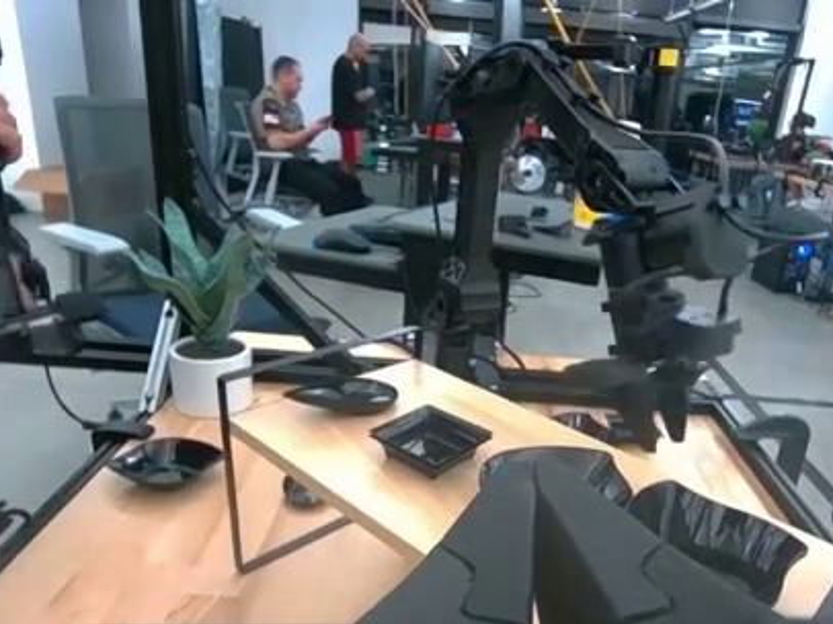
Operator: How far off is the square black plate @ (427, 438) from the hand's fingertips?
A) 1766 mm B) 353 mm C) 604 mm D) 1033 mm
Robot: B
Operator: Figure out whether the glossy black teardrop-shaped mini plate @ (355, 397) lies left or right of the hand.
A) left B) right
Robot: A
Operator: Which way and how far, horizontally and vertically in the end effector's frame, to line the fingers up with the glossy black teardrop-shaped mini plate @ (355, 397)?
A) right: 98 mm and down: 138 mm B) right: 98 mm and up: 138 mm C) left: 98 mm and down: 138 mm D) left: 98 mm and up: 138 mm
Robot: C
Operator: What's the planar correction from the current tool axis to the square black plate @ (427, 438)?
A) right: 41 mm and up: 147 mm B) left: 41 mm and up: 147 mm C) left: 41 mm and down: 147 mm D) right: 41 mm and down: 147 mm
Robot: C
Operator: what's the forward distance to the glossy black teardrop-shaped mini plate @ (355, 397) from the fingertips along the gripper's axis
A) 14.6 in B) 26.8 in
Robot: A
